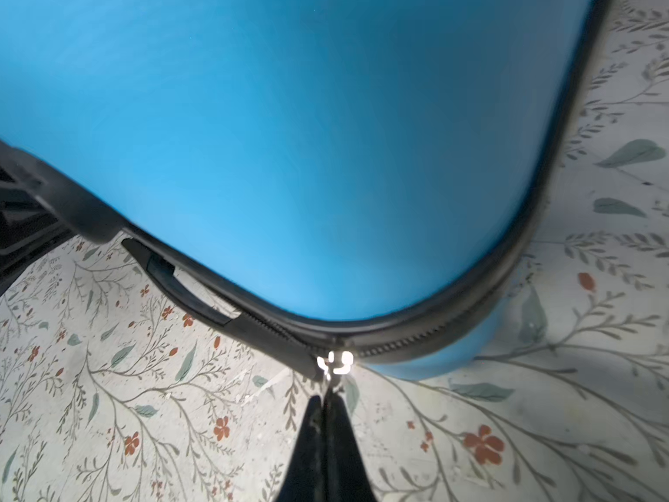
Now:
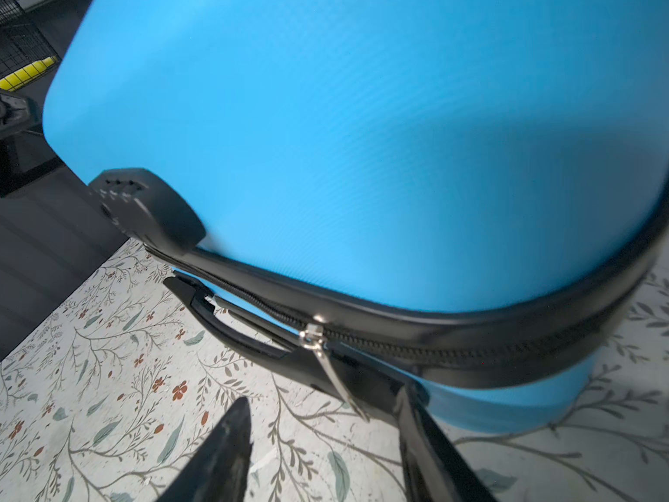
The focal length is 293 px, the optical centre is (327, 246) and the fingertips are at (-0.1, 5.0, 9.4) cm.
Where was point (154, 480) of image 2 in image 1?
[174, 395]
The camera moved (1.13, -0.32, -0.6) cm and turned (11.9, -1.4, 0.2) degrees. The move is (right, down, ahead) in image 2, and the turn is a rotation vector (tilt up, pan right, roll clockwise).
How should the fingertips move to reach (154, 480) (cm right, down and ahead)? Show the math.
Match in image 1: (174, 395)
Lens distortion: small
Corrected for the turn = (174, 395) rotated by (-11.9, 1.4, -0.2) degrees = (163, 480)
Shift in x = 163 - 154 = 9 px, too small to triangulate
Depth by eye ~ 21.5 cm
Right of the camera ~ -12.7 cm
Down from the camera ~ 16.2 cm
Offset = (right, down, depth) - fingertips = (-12.7, 16.2, 21.5) - (-0.1, 5.0, 9.4) = (-12.6, 11.2, 12.1) cm
Between the fingers? no
